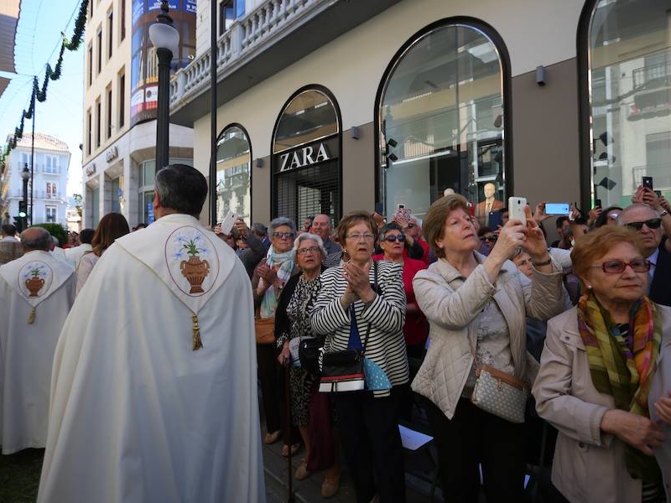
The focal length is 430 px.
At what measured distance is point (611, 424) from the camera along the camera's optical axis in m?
1.73

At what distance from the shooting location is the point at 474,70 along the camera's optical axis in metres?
7.83

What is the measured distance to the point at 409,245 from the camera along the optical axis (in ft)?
15.2

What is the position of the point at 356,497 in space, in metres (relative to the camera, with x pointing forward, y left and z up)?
(2.93, -0.15, -1.67)

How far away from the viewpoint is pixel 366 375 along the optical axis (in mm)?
2698

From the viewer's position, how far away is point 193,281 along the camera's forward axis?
2371 mm

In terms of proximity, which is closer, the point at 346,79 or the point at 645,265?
the point at 645,265

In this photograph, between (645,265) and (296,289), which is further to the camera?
(296,289)

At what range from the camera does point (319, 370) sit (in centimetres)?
295

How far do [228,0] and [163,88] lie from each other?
995 centimetres

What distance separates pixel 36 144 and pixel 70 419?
9708 cm

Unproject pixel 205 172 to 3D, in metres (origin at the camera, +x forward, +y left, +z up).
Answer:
(16.07, 4.80, 2.92)

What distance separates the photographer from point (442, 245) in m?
2.56

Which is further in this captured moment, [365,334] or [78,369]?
[365,334]

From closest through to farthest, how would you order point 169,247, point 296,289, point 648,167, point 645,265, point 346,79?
point 645,265 < point 169,247 < point 296,289 < point 648,167 < point 346,79

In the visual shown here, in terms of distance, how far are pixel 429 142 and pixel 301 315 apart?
6416mm

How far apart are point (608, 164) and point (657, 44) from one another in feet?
5.83

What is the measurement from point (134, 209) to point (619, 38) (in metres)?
26.1

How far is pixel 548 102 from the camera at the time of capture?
656 cm

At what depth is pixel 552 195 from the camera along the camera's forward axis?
21.3 ft

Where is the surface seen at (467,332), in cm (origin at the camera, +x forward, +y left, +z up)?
(227, -70, -43)

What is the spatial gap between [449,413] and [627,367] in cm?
84

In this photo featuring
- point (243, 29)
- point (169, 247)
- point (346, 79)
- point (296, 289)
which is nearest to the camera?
point (169, 247)
